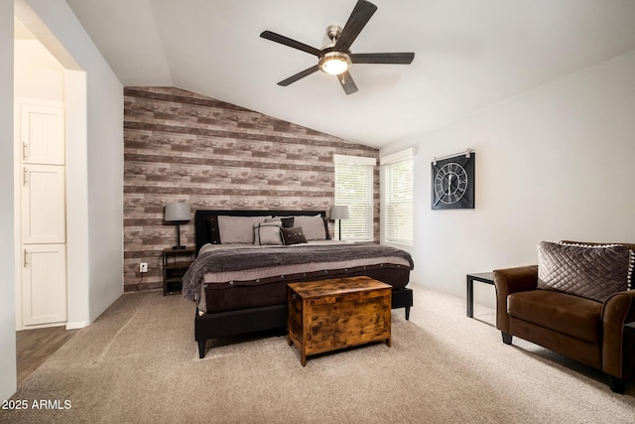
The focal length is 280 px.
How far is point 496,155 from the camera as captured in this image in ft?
11.4

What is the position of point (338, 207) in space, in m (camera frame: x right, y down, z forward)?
(0.39, -0.09, 5.12)

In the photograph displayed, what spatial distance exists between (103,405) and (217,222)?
283 centimetres

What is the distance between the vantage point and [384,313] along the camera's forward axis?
95.7 inches

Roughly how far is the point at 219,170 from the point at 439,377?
4.13 m

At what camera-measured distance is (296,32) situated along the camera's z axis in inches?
108

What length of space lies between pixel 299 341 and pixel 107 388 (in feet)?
4.33

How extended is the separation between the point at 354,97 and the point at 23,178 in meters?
3.82

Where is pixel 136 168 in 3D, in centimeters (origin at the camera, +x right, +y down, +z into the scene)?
(-276, -67, 429)

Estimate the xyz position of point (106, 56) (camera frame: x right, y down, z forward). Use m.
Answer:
(-2.59, -1.91, 3.46)

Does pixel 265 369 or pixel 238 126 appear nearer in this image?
pixel 265 369

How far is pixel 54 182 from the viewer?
293cm

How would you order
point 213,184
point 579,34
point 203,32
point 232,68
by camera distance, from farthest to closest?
1. point 213,184
2. point 232,68
3. point 203,32
4. point 579,34

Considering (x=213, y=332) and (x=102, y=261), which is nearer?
(x=213, y=332)

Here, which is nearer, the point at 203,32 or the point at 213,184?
the point at 203,32

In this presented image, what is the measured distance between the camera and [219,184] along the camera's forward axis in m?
4.70

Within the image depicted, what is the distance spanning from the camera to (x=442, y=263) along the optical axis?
4.28 meters

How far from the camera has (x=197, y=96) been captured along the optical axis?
462cm

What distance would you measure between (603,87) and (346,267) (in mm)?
2852

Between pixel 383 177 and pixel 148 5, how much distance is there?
14.3 ft

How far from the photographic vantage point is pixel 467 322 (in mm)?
3070

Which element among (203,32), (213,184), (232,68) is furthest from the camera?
(213,184)

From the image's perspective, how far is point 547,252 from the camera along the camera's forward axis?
99.3 inches
